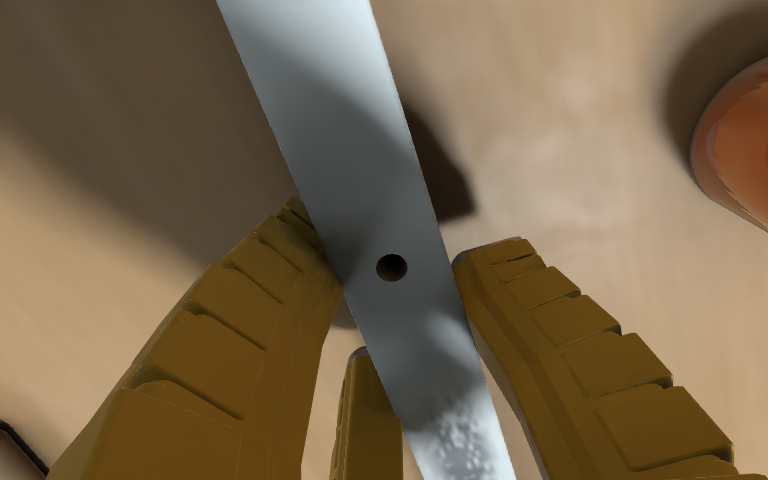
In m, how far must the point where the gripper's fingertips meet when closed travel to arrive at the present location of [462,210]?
0.043

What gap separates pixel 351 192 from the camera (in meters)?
0.097

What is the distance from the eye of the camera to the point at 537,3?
131 mm

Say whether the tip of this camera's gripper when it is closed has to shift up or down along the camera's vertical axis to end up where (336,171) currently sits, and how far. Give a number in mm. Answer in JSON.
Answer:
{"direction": "up", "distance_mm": 31}

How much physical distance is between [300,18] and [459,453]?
0.367 feet

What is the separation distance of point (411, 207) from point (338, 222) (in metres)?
0.015

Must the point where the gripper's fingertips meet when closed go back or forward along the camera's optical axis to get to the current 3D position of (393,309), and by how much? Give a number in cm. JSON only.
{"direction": "back", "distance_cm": 2.5}

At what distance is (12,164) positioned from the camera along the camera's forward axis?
0.148m

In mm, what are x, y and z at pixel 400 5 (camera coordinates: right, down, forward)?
(4, -64, 130)

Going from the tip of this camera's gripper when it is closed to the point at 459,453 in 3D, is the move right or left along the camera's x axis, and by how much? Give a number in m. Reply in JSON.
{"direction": "right", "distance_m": 0.019}

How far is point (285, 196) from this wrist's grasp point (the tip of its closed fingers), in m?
0.050

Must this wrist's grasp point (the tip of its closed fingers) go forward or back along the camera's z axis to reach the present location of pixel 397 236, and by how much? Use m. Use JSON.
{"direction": "back", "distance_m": 0.033}

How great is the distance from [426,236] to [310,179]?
0.027 metres

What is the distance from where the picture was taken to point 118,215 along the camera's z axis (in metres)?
0.156

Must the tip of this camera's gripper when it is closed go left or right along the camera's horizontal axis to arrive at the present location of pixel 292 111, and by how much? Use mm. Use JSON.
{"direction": "left", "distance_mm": 19}

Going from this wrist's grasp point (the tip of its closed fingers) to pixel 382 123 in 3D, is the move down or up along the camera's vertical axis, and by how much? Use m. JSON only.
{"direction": "up", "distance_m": 0.040}

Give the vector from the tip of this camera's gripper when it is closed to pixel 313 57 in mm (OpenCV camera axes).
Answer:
(-14, -50, -49)

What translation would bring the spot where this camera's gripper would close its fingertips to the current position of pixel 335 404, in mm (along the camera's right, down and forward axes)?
(-21, 48, 59)

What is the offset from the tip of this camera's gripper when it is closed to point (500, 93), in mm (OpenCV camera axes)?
(32, -61, 6)

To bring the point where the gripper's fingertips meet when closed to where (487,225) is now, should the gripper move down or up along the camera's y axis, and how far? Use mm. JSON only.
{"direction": "up", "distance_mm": 23}
